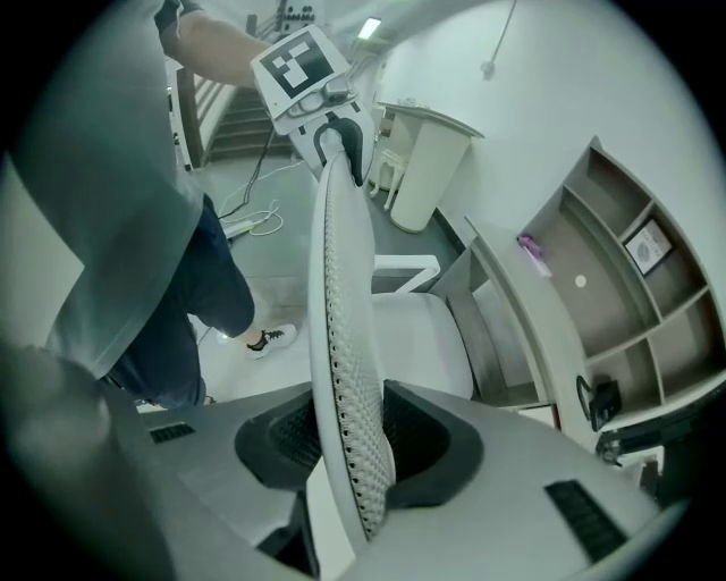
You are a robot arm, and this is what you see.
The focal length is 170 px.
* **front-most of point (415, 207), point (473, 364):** Point (473, 364).
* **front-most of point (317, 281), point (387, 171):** Point (317, 281).
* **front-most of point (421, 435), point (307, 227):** Point (421, 435).
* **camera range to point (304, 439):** 6.6 cm.
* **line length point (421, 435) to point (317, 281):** 9.1 cm.
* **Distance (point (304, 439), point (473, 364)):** 95.1 cm.
